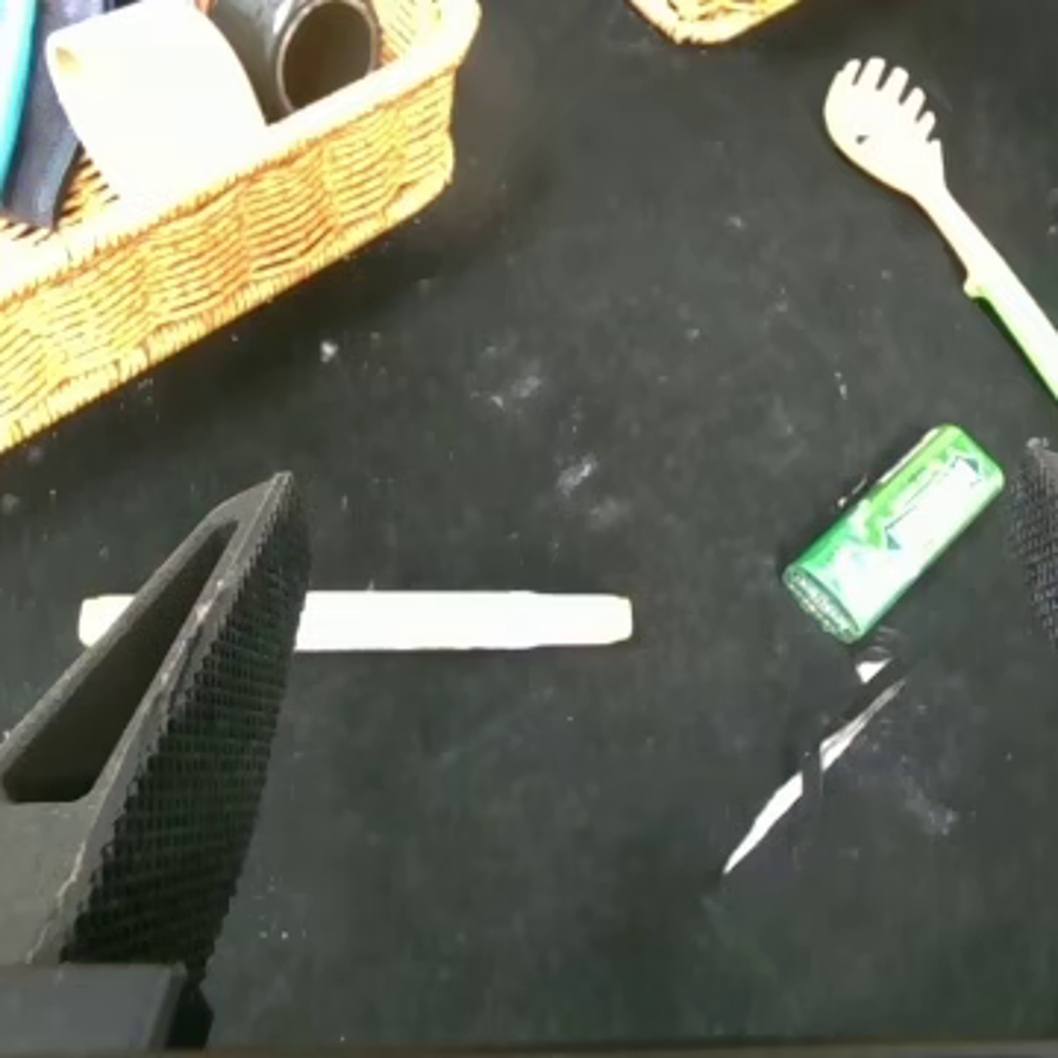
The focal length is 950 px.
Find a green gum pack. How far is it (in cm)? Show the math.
Position in the image: (903, 524)
Edge pixels: (861, 496), (929, 565)
Size in the image = √((929 - 861)² + (565 - 496)²) = 97 px
Physical size ≈ 3.1 cm
Distance from the camera = focal length × physical size / size in the image = 950 × 3.1 / 97 = 30.4 cm
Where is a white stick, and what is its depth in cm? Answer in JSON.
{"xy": [354, 621], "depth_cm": 26.9}
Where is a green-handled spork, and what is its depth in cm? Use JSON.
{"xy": [877, 116], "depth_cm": 37.6}
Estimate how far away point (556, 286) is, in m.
0.332
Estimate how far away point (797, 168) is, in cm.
37.0
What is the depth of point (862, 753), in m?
0.295
